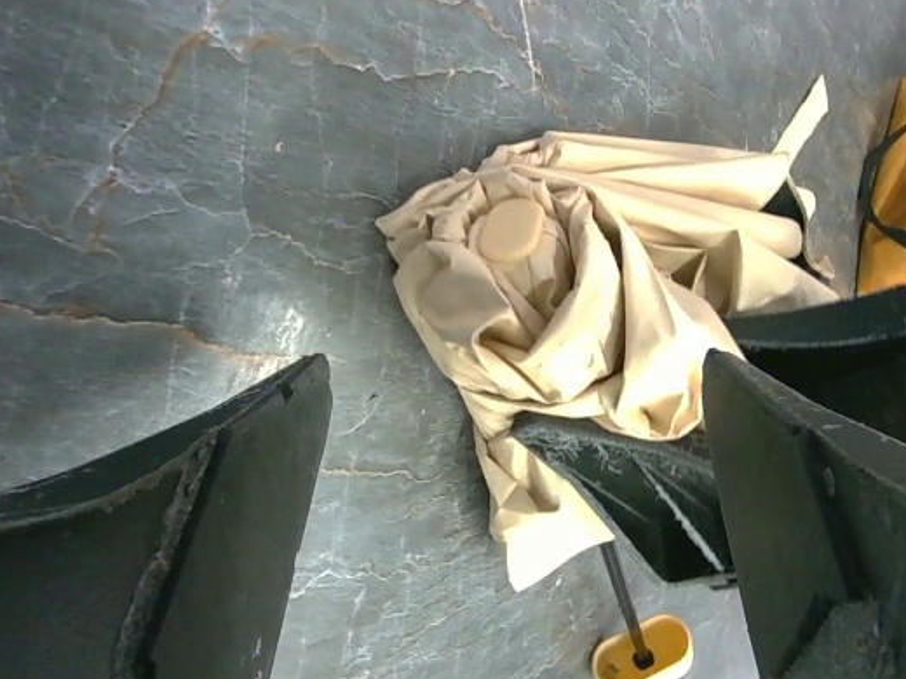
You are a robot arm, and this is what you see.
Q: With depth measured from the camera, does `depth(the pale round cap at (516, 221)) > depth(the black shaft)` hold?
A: no
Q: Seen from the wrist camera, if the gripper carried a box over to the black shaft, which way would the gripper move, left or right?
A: right
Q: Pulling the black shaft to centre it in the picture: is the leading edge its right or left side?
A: left
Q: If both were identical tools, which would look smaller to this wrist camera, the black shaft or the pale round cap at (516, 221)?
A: the black shaft
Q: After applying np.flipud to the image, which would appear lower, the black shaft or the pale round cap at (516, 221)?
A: the pale round cap
